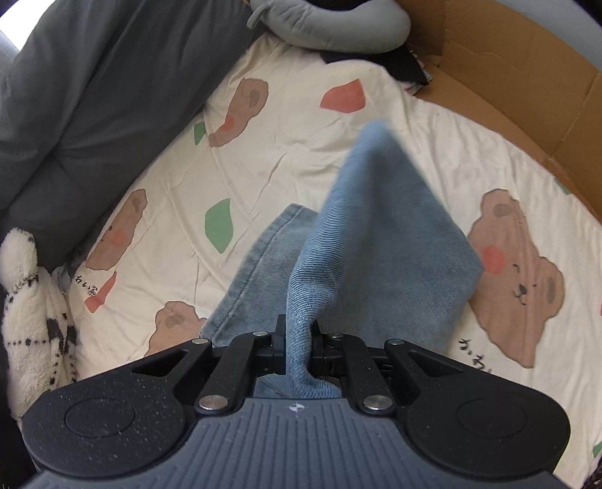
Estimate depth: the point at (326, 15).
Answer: Approximately 34.9 centimetres.
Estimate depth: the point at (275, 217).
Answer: Approximately 39.6 centimetres.
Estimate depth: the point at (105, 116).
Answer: Approximately 38.7 centimetres.
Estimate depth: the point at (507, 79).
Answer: Approximately 33.8 centimetres.
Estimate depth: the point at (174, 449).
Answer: Approximately 4.1 centimetres.
